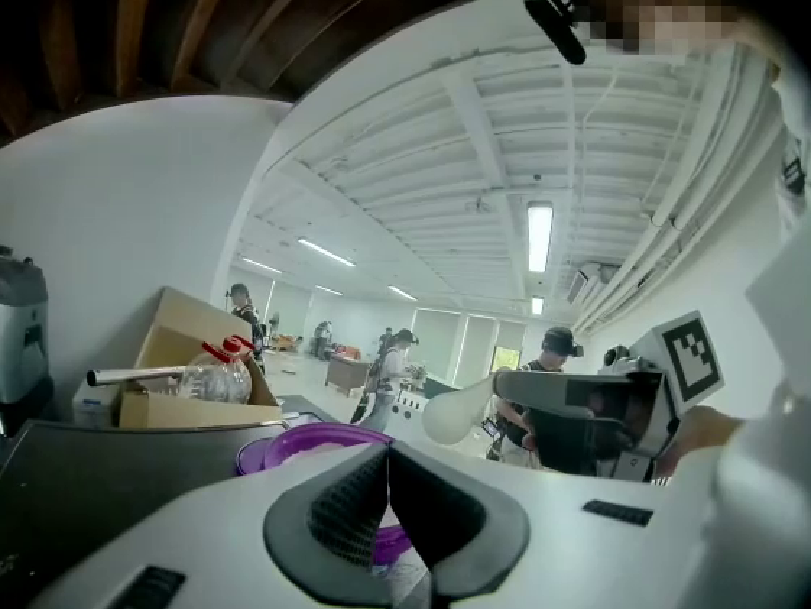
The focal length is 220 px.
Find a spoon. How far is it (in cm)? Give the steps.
Location: (456, 411)
Edges: (424, 427), (487, 404)
Span in pixels = √((487 − 424)² + (427 − 404)²) = 67 px
True span ≈ 6.2 cm
Distance from the camera = focal length × true span ÷ span in pixels = 220 × 6.2 ÷ 67 = 20.4 cm
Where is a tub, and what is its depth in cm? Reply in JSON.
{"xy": [304, 443], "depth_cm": 23.0}
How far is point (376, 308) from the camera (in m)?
4.878
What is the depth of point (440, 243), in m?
2.997
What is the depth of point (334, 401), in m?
3.920
